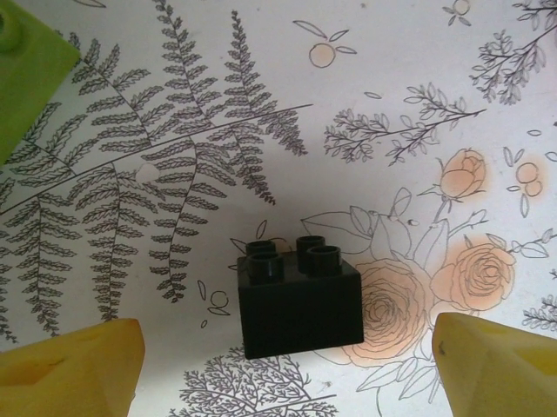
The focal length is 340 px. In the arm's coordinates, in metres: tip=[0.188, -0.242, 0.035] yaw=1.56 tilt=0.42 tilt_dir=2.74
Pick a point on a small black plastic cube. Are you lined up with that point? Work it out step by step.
Small black plastic cube: at (300, 295)
Spot straight below the gripper: (288, 332)
Gap right in the picture: about 0.002 m
Gap up in the picture: about 0.014 m
Picture right, in the arm's axes = (cos(yaw), sin(yaw)) = (cos(1.56), sin(1.56)) = (0.011, 1.000)
Picture up, in the arm's axes = (-sin(yaw), cos(yaw)) = (-1.000, 0.011)
Move = gap right * picture right + gap up * picture up = 0.002 * (0.011, 1.000) + 0.014 * (-1.000, 0.011) = (-0.014, 0.002) m
Target = tip + move = (0.188, -0.242) + (-0.014, 0.002) = (0.174, -0.240) m
Distance to move = sqrt((-0.014)^2 + 0.002^2) = 0.014 m
Lined up (within 0.02 m)? 0.014 < 0.02, so yes
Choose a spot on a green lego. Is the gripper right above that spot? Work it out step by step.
Green lego: at (37, 58)
Spot straight below the gripper: (288, 332)
Gap right in the picture: about -0.063 m
Gap up in the picture: about 0.075 m
Picture right, in the arm's axes = (cos(yaw), sin(yaw)) = (cos(1.56), sin(1.56)) = (0.011, 1.000)
Picture up, in the arm's axes = (-sin(yaw), cos(yaw)) = (-1.000, 0.011)
Move = gap right * picture right + gap up * picture up = -0.063 * (0.011, 1.000) + 0.075 * (-1.000, 0.011) = (-0.076, -0.062) m
Target = tip + move = (0.188, -0.242) + (-0.076, -0.062) = (0.112, -0.304) m
Distance to move = sqrt((-0.076)^2 + (-0.062)^2) = 0.098 m
Lined up (within 0.02 m)? 0.098 >= 0.02, so no
